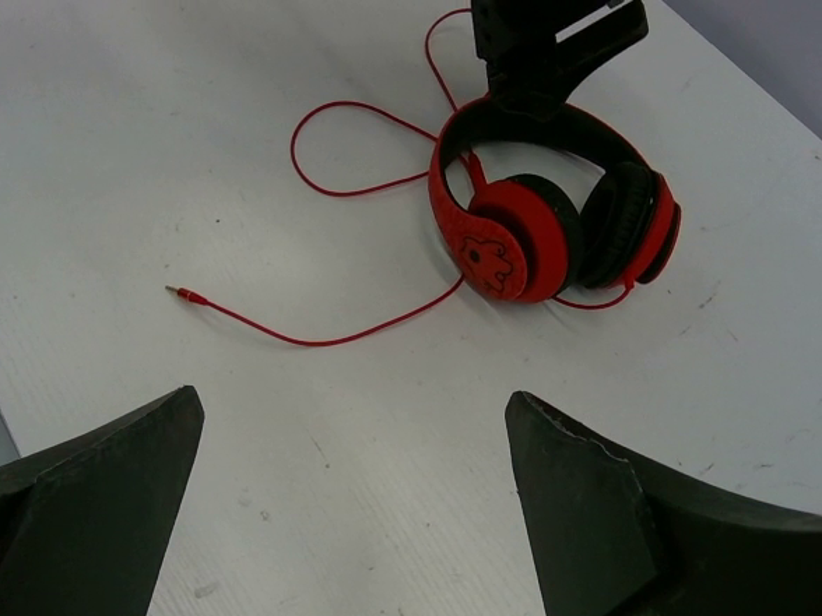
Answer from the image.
Q1. Say the ear cup located at (617, 210) is blown rightward. Does it drift toward the middle or the edge of the image?
A1. the edge

Q2. From the camera's perspective, should a hand pushing the headphones located at (520, 243) sideways toward the gripper start on its left or right side?
A2. right

